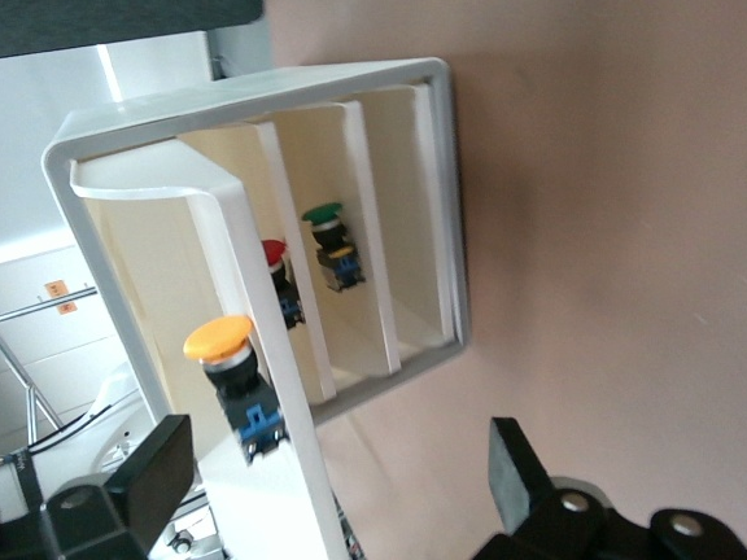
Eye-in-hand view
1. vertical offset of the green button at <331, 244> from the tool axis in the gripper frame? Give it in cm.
up by 4.5 centimeters
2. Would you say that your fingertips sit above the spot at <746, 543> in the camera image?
yes
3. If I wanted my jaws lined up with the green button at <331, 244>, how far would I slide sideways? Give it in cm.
left by 2.8 centimeters
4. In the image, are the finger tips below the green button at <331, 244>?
yes
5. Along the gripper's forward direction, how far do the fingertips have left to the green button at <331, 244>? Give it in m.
0.300 meters
